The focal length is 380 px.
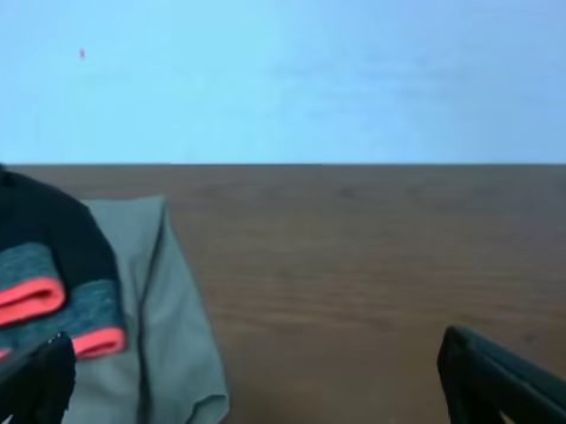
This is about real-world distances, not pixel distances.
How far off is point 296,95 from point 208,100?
0.437 ft

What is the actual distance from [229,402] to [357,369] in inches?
3.93

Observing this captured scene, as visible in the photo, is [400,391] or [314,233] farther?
[314,233]

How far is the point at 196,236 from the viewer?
429mm

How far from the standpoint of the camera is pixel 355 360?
0.300m

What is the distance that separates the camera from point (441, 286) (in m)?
0.386

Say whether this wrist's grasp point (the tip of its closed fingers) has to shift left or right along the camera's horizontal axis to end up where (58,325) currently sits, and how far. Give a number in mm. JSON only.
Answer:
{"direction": "left", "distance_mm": 125}

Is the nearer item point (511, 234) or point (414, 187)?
point (511, 234)

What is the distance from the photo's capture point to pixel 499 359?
78 millimetres

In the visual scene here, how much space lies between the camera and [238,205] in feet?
1.634

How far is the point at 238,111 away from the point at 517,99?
17.31 inches

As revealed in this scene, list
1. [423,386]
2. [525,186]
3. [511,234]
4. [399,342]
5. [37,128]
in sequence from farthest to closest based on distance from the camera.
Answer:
[525,186]
[37,128]
[511,234]
[399,342]
[423,386]

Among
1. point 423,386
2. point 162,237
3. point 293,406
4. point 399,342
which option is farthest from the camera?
point 162,237

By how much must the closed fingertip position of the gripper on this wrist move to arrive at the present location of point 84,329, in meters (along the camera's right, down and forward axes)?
(-0.110, 0.037, 0.125)

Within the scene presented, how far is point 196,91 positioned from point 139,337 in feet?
1.268

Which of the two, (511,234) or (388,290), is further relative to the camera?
(511,234)

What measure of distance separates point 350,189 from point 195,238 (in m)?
0.245

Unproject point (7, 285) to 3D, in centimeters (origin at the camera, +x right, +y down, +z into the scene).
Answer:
(-16.1, 4.3, 20.9)

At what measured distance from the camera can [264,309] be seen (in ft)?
1.117

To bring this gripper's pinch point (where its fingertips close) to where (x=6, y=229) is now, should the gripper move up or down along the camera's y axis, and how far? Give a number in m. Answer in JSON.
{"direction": "up", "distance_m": 0.022}

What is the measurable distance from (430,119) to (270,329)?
465 mm

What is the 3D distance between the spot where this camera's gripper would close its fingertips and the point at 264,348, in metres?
0.221

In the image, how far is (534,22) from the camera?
578 mm

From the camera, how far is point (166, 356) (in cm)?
27.5

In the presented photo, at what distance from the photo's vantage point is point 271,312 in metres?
0.337

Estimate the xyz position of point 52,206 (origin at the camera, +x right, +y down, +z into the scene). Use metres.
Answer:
(-0.180, -0.004, 0.284)

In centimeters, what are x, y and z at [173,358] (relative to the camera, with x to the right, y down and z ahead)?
(-8.0, 10.7, 27.3)
